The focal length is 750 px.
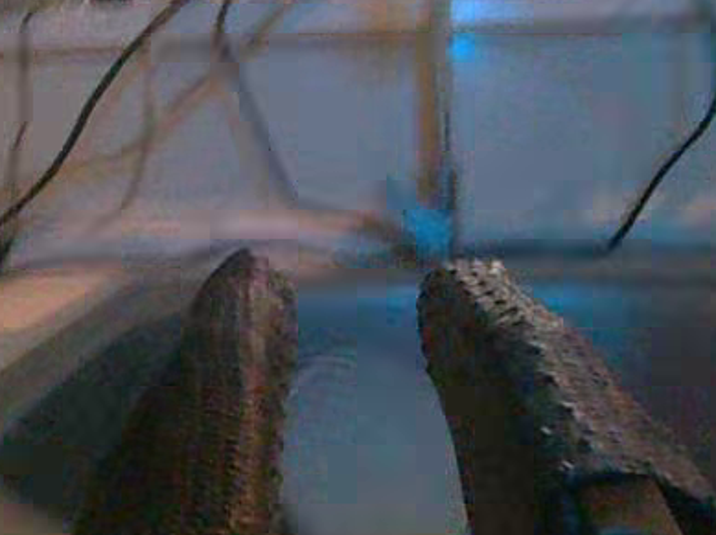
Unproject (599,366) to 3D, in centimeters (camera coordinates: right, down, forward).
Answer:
(2.3, 1.0, 7.5)

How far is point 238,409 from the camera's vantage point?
0.231ft

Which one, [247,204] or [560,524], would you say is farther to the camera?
[247,204]

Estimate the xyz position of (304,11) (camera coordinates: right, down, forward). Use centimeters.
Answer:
(-4.2, -20.1, 57.8)

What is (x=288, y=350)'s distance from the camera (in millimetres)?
90

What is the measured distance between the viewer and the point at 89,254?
64.2 centimetres

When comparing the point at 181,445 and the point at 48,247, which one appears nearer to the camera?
the point at 181,445

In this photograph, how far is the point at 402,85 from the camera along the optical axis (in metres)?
0.60

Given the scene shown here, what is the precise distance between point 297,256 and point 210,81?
164 mm

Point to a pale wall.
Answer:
(577, 111)

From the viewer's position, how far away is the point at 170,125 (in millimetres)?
620

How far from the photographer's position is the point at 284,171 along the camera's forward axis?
2.060 feet

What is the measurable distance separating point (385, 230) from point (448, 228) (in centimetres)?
5.6

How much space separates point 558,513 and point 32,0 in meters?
0.65

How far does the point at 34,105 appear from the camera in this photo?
61.6cm

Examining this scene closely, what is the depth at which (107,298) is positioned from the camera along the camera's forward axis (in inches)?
21.88

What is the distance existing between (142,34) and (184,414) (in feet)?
1.88
